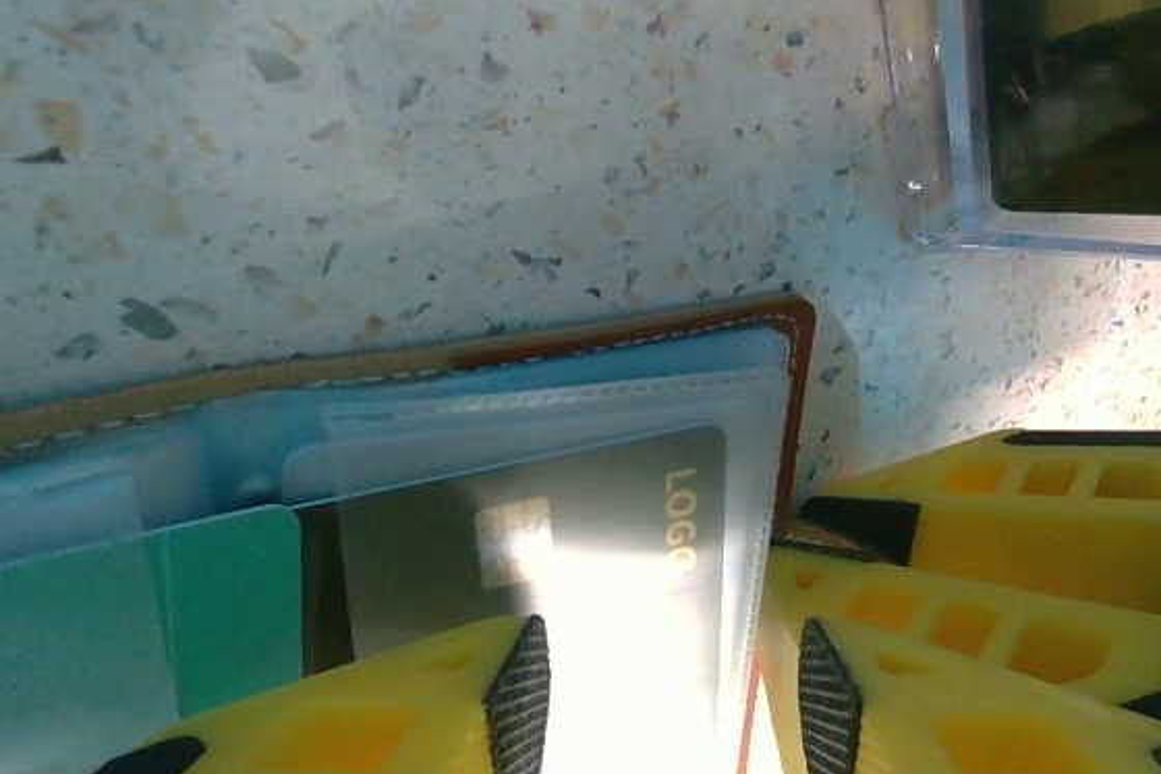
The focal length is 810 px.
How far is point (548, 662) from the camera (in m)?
0.098
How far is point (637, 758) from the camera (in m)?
0.117
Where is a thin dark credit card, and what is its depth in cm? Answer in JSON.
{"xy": [618, 519], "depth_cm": 9.7}
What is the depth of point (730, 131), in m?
0.105
